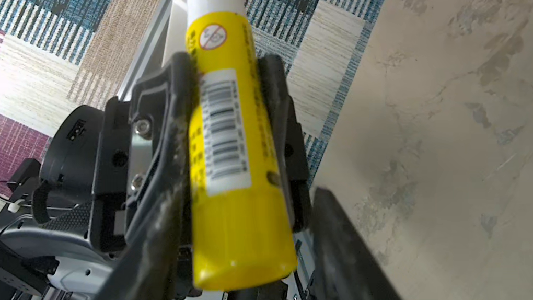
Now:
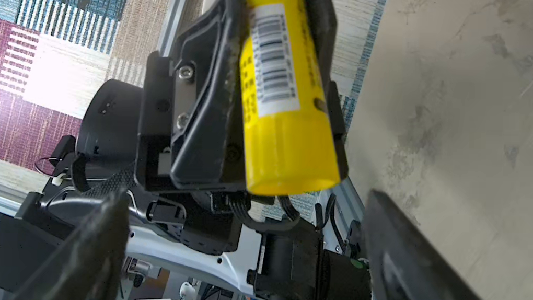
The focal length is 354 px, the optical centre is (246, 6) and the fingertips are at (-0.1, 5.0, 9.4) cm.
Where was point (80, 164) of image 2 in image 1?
[42, 192]
